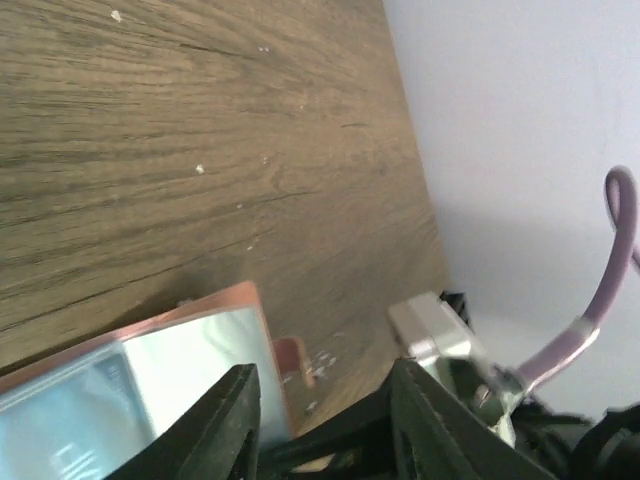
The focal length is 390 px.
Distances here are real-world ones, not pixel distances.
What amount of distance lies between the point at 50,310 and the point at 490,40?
24.53 inches

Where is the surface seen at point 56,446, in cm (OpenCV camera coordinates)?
(-9.3, 7.1, 13.5)

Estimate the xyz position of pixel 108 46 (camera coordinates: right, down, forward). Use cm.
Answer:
(-10.7, -9.7, 19.2)

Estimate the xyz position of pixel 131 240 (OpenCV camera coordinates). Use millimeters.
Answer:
(-92, -1, 186)

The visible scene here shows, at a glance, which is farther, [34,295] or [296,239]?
[296,239]

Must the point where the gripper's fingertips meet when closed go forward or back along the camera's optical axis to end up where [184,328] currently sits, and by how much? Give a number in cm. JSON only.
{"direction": "forward", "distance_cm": 8.2}

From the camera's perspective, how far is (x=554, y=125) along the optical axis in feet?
1.79

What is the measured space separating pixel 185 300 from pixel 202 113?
113 mm

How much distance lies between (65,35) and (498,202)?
1.902ft

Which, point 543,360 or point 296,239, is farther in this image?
point 296,239

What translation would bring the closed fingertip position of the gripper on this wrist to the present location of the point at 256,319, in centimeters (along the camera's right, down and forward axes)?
(-3.4, 0.3, 9.9)

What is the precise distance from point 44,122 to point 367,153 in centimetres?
32.3

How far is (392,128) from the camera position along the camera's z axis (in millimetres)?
514

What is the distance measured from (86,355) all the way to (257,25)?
0.854ft

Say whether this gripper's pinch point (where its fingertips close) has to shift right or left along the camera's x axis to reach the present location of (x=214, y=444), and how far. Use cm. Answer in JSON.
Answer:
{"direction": "left", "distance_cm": 1.7}

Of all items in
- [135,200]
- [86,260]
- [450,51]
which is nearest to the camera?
[86,260]

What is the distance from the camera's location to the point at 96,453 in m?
0.15

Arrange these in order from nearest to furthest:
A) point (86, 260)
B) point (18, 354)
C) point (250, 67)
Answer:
point (18, 354), point (86, 260), point (250, 67)

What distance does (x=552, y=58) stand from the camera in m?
0.53

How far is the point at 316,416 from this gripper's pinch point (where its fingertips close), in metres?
0.21

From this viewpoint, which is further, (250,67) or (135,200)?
(250,67)

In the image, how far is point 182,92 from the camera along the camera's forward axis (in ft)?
0.74

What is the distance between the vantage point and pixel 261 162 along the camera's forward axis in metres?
0.28

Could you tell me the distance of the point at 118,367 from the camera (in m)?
0.16

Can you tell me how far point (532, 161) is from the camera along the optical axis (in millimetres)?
570

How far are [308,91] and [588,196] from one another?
441mm

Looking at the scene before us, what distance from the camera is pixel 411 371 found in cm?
8.3
